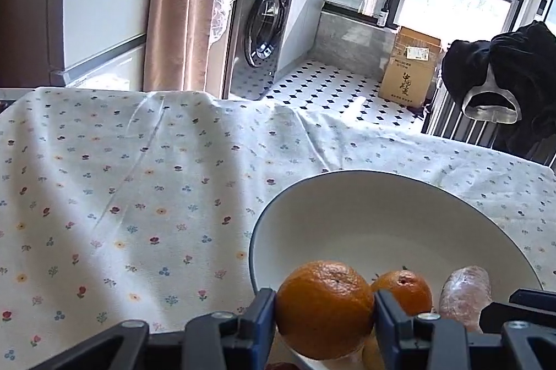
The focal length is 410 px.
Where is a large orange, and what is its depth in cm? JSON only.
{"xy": [323, 302], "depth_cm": 12.8}
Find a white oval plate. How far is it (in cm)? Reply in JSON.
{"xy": [379, 222], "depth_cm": 31.9}
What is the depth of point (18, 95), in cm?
37.9
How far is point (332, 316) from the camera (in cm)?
12.7
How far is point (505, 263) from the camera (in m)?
0.297
